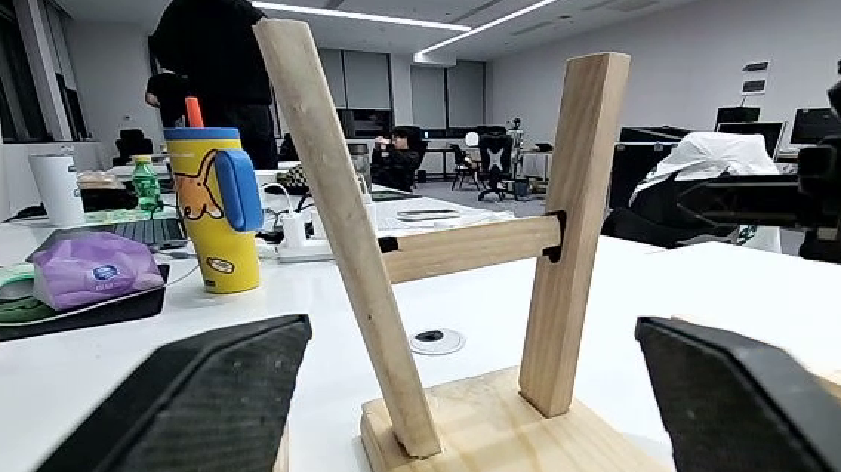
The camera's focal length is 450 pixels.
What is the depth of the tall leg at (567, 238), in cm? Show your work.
True span: about 20.4 cm
Edge pixels: (538, 408), (600, 54)
Apparent span = sqrt((600 - 538)^2 + (408 - 54)^2) = 359 px
Distance = focal length * true span / apparent span = 450 * 20.4 / 359 = 25.6 cm
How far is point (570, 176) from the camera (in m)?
0.253
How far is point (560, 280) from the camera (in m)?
0.264
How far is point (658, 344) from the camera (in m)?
0.086
